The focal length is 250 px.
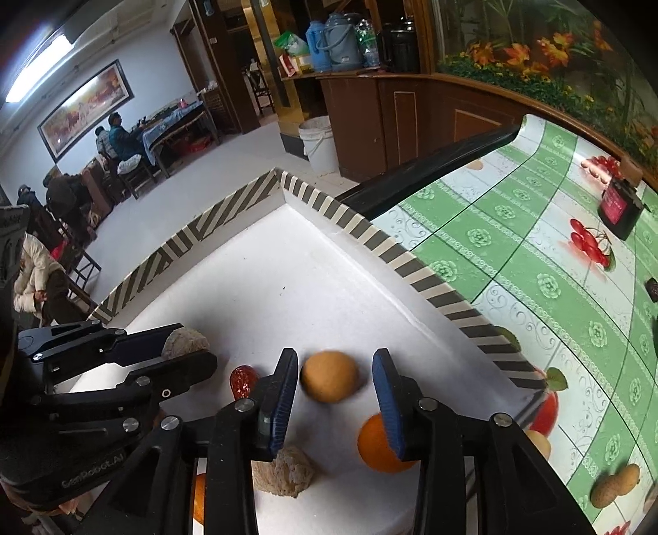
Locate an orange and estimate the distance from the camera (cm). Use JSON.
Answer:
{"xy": [381, 447], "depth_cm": 8.9}

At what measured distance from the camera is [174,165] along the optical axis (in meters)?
2.758

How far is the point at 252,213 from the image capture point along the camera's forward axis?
0.620 ft

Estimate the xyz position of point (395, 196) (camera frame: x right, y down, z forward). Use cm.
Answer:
(5.6, -8.3, 20.5)

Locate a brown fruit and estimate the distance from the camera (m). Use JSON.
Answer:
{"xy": [329, 381], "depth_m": 0.109}

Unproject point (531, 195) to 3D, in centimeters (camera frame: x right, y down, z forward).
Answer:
(21.3, -10.3, 19.1)

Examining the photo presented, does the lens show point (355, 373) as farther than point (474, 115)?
No

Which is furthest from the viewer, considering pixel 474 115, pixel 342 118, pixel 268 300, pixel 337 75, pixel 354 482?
pixel 342 118

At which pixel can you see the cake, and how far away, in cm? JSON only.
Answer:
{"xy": [183, 342], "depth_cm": 12.3}

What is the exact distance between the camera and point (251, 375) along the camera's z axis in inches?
4.79

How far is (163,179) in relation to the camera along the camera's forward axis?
2.622 m

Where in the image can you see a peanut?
(615, 486)

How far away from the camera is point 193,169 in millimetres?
2470

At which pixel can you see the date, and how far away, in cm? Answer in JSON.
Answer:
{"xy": [243, 381], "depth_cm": 11.9}

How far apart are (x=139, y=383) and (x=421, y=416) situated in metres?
0.117

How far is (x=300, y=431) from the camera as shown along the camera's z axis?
115mm

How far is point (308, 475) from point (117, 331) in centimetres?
13.7

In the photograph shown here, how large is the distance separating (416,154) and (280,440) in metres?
1.418

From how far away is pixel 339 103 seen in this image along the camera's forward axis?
1100 millimetres

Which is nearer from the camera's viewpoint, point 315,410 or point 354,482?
point 354,482

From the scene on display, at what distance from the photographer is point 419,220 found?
19.0 centimetres

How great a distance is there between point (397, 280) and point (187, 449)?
0.126 m

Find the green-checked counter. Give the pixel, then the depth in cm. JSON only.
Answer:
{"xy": [514, 247], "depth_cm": 16.1}
